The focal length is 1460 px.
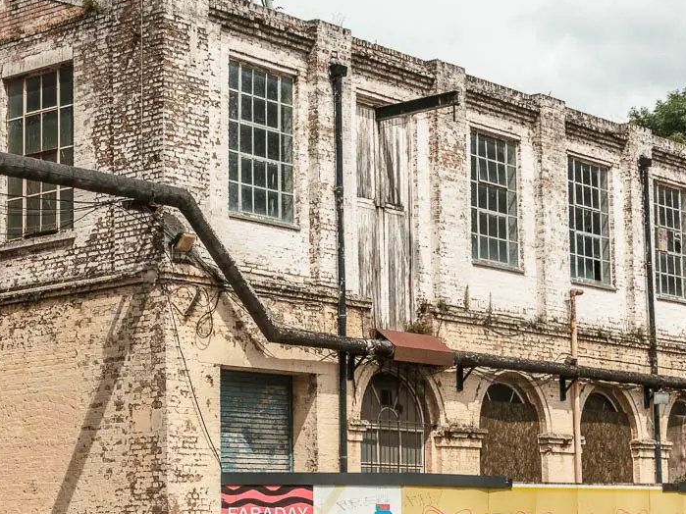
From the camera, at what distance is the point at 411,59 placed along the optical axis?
25.1 meters

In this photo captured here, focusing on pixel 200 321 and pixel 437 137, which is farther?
pixel 437 137

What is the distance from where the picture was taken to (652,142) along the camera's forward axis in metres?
30.1

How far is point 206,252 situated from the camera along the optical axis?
67.4 feet

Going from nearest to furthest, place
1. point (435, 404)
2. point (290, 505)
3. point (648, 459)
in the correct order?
point (290, 505) → point (435, 404) → point (648, 459)

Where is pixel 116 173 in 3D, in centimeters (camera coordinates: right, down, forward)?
(-323, -120, 2089)

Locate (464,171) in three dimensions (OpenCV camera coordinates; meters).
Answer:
(2.11, -1.49, 25.53)

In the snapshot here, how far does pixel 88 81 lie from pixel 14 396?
4725 millimetres

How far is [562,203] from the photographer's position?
2752 cm

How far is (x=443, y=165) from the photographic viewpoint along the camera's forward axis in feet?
82.2

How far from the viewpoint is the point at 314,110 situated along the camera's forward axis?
75.0ft

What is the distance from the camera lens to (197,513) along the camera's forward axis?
64.5 ft

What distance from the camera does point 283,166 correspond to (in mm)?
22432

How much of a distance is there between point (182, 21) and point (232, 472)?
6412 millimetres

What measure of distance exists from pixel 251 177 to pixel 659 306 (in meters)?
11.2

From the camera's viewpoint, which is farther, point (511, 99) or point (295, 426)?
point (511, 99)

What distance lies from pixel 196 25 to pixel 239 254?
3334mm

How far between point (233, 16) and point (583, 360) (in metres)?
9.87

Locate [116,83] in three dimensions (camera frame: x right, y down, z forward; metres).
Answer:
(-3.24, -2.47, 20.94)

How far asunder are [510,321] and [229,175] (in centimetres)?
678

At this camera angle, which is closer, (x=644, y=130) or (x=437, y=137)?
(x=437, y=137)

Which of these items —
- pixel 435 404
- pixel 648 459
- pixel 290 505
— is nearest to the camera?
pixel 290 505

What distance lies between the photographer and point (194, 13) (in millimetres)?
21056
